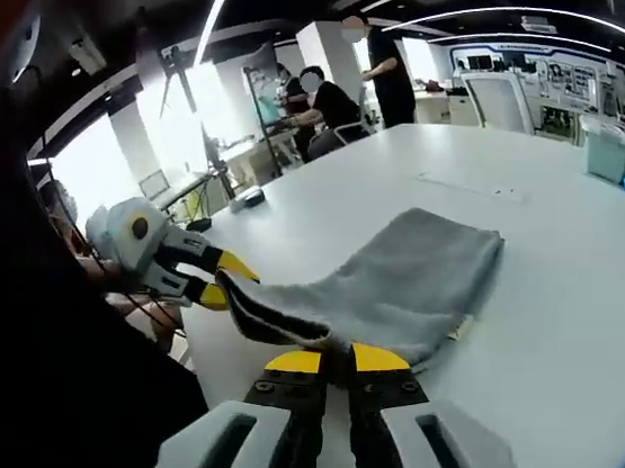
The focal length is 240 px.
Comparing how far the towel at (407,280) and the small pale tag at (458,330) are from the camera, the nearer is the small pale tag.
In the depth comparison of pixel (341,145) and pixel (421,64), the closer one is pixel (341,145).
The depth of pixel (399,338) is 206 mm.
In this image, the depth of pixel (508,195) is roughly 345 mm.
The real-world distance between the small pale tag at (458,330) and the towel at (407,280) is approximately 91 mm.
